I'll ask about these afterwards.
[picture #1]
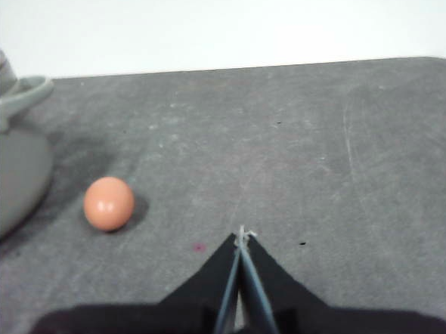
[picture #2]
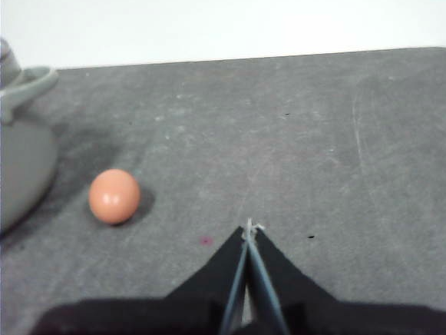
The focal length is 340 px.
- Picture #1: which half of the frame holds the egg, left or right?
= left
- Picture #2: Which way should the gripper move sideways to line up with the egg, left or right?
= left
